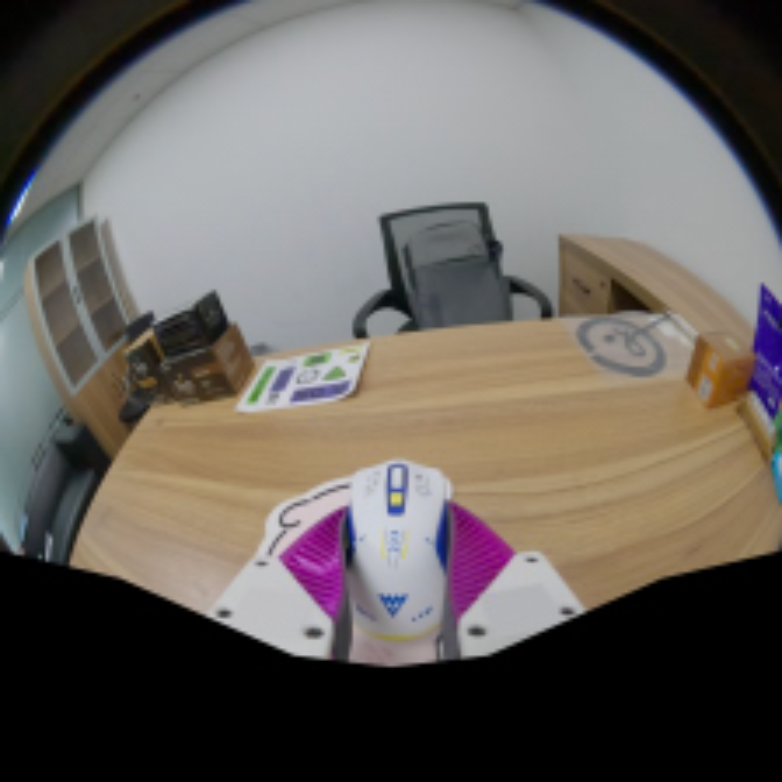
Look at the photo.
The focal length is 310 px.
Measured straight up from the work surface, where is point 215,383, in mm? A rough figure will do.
About 33 millimeters
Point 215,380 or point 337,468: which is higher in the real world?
Point 215,380
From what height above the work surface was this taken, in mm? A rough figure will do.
About 231 millimeters
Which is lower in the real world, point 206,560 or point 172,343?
Point 206,560
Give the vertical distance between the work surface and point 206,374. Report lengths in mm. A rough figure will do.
About 54 millimeters
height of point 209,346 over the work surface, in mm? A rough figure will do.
About 98 millimeters
